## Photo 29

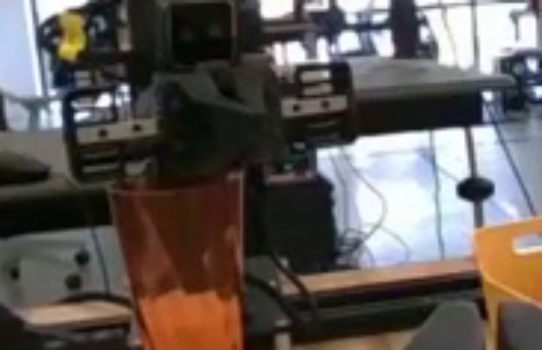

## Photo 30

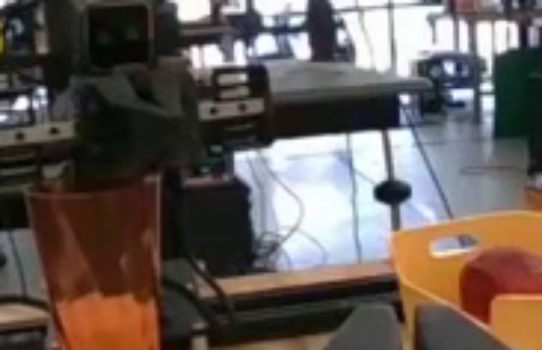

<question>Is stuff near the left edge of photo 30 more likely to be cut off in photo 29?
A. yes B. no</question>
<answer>B</answer>
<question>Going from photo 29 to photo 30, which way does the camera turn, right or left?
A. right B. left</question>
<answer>A</answer>
